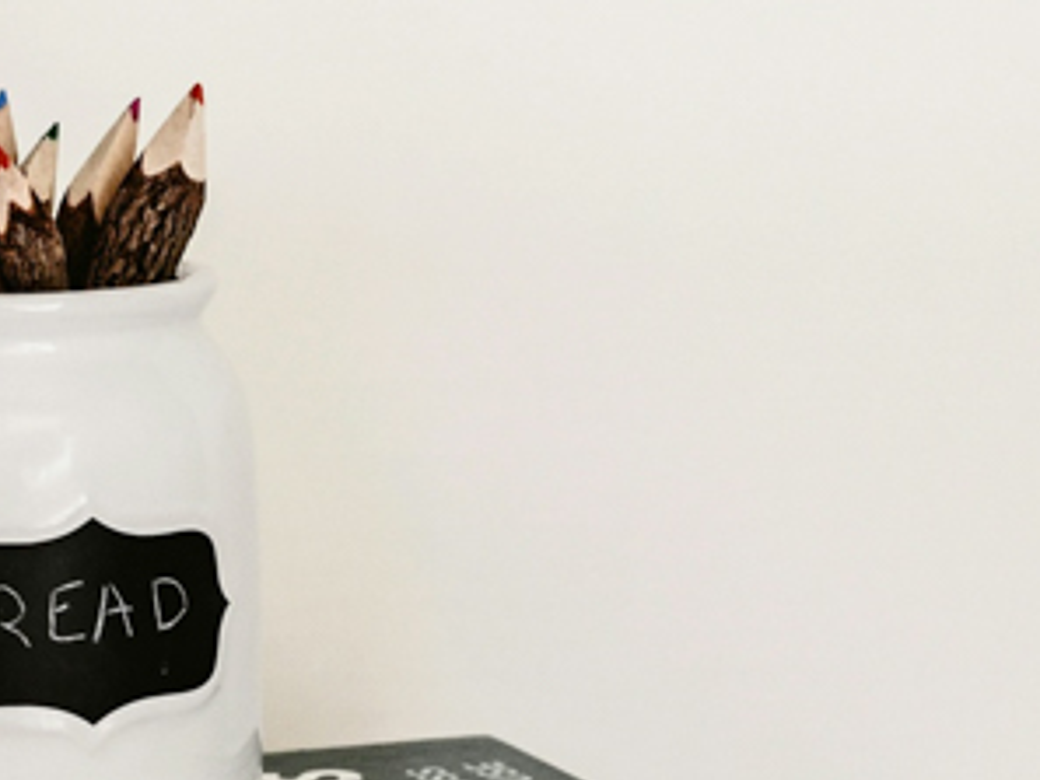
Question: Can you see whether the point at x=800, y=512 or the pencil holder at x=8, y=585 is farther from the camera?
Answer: The point at x=800, y=512.

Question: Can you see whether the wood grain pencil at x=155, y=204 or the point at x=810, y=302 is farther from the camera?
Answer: The point at x=810, y=302.

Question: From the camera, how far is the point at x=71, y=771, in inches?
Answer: 31.3 in.

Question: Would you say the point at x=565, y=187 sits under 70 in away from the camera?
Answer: Yes.

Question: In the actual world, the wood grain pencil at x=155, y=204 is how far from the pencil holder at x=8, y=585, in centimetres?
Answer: 7.7 cm.

